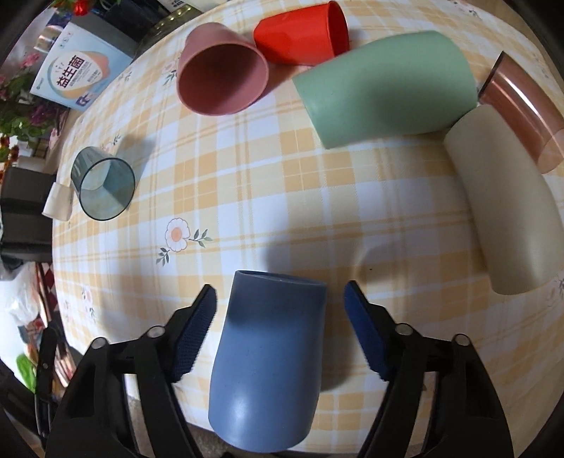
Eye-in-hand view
Prompt: From the camera, how far is the point at 215,200? Answer in a sentence.
Response: The estimated depth of the point at 215,200 from the camera is 17.0 cm.

Prompt: What's the straight distance from the point at 318,90 over to the point at 306,92? Reply in plain English.
Response: Straight-line distance, the point at 318,90 to the point at 306,92: 0.7 cm.

Prompt: Along the viewing direction, how far away is the point at 227,415? Answer in a sentence.
Response: From the viewpoint of this photo, the point at 227,415 is 8.0 cm away.

Prompt: What is the distance between the camera and the point at 195,350? Answer in a sentence.
Response: The z-distance from the camera to the point at 195,350 is 8.1 cm.

Prompt: I'd like to know which is nearer the camera: the point at 217,183 or the point at 306,92. Answer in a sentence.
Response: Of the point at 217,183 and the point at 306,92, nearest the camera position is the point at 306,92.

Prompt: What distance is the point at 318,90 from the camera at? Answer in a sentence.
Response: The point at 318,90 appears at a camera distance of 9.5 cm.

